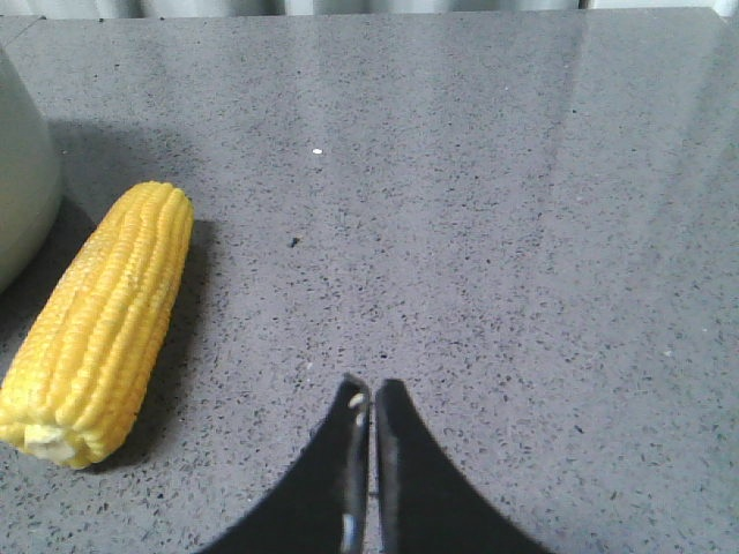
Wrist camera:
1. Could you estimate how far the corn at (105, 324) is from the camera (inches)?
Somewhere near 9.1 in.
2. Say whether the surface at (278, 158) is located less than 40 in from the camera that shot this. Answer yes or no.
yes
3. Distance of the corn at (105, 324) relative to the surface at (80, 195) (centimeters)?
Roughly 17.5 cm.
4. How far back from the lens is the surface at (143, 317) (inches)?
It's roughly 9.8 in from the lens.
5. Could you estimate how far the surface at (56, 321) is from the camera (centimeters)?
22.9 cm from the camera.
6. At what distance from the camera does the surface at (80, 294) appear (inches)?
Estimated at 9.4 in.
